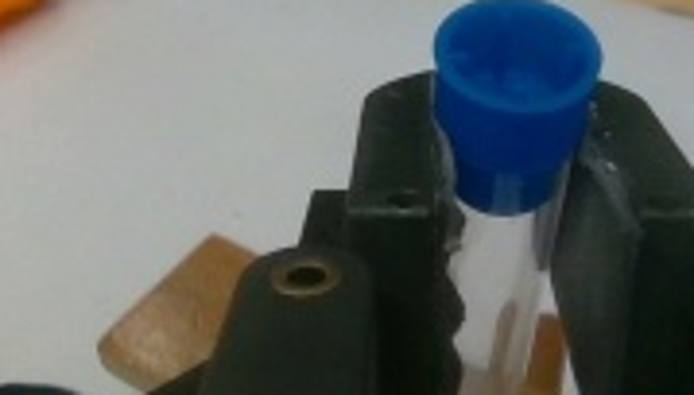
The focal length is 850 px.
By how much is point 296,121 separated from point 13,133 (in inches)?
4.65

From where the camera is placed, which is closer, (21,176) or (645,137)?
(645,137)

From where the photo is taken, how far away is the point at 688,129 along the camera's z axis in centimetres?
32.9

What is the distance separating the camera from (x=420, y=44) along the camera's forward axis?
1.265ft

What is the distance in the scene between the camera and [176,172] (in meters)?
0.336

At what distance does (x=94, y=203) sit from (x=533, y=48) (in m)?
0.273

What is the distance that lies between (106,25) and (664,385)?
1.249 ft

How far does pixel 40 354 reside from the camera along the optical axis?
281 millimetres

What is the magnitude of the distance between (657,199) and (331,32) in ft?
1.092

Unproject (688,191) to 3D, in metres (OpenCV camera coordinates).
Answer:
(0.031, -0.001, 0.076)

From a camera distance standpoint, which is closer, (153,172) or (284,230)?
(284,230)

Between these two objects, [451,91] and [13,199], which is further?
[13,199]

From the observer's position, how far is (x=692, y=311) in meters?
0.076

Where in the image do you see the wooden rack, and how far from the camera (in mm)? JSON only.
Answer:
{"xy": [176, 346], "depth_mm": 172}

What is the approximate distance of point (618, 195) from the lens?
77 millimetres

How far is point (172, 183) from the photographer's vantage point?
331 millimetres

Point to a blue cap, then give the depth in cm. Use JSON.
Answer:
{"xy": [517, 83], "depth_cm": 8.0}

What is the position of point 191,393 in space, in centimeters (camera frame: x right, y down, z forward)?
(-1.3, 1.6, 7.3)

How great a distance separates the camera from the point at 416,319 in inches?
3.12
